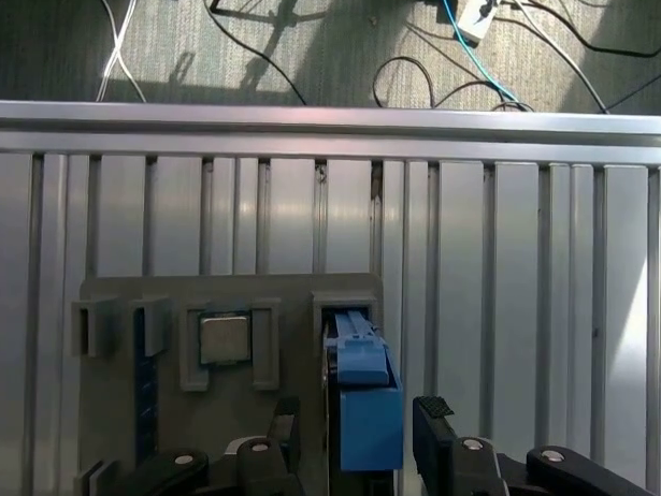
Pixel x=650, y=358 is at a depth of 30.3 cm.
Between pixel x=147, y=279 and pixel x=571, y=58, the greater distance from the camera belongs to pixel x=571, y=58.
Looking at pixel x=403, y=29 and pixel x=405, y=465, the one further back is pixel x=403, y=29.
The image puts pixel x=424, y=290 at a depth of 30.1 cm.
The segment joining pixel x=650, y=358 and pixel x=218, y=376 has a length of 30.6 cm.
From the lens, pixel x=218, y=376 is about 28.7 cm away.
